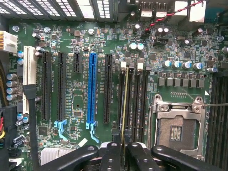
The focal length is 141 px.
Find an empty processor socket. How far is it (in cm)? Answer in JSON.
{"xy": [177, 128], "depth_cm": 18.9}
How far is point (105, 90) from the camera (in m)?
0.182
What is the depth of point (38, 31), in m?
0.185
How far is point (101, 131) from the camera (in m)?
0.192
